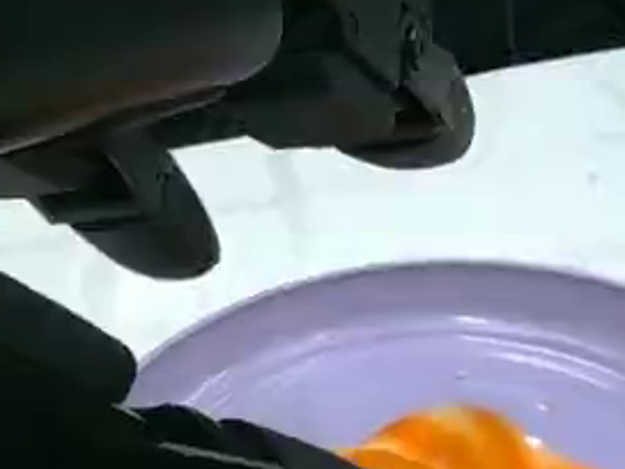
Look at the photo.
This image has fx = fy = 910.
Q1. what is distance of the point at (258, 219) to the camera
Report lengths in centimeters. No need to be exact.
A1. About 41 cm

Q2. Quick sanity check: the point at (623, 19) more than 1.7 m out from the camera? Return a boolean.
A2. False

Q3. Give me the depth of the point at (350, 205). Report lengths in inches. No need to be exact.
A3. About 16 in

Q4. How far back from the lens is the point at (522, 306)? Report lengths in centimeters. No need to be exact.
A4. About 29 cm

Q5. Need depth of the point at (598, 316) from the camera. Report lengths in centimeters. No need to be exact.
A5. About 28 cm

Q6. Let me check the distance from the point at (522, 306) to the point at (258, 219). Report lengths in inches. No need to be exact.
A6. About 6 in

